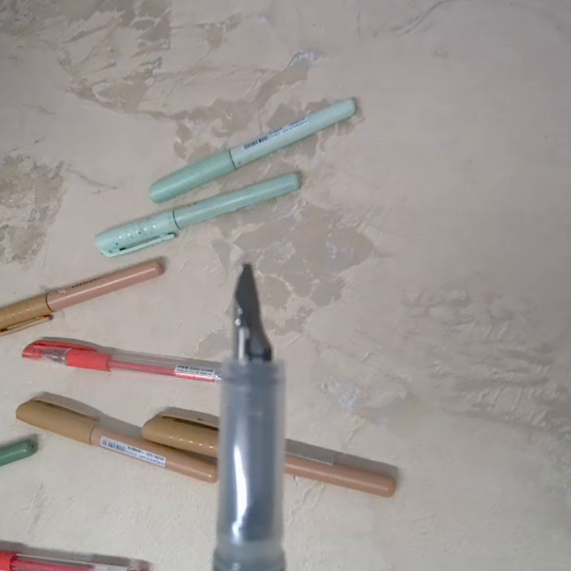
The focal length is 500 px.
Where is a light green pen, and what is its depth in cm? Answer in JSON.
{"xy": [227, 161], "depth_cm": 31.6}
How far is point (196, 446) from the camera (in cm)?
26.9
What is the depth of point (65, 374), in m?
0.32
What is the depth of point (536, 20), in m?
0.29
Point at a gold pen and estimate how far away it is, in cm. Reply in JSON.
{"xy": [188, 431], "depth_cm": 27.3}
